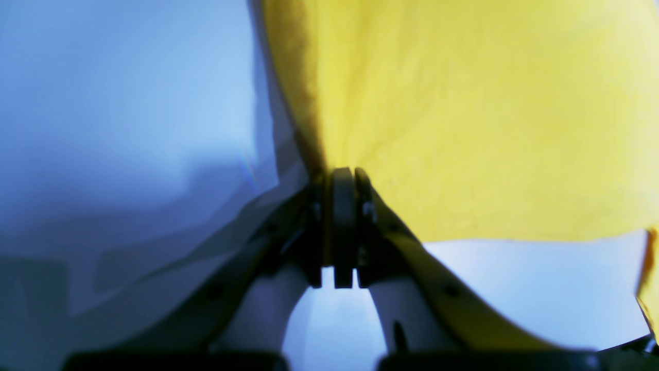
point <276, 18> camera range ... 0.126 m
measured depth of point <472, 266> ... 0.179 m
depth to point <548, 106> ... 0.174 m
